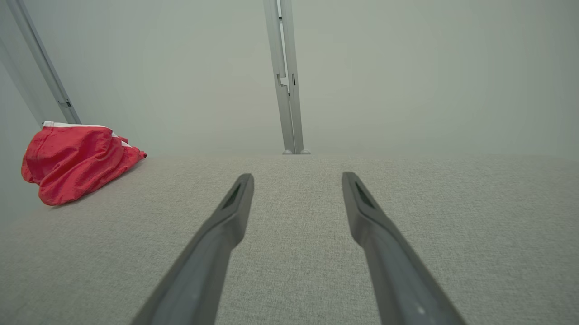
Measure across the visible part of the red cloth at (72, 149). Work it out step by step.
Real span ≈ 16.4 cm
Opposite edges: (53, 122), (99, 187)
Apparent span = √((99 - 53)² + (187 - 122)²) = 80 px
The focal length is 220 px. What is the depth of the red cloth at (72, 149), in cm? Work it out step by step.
Distance from the camera = focal length × real span / apparent span = 220 × 16.4 / 80 = 45.1 cm
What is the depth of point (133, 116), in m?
0.920
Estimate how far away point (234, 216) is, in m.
0.084
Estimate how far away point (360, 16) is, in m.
0.582
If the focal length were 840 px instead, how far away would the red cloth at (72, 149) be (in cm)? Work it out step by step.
Distance from the camera = focal length × real span / apparent span = 840 × 16.4 / 80 = 172.2 cm
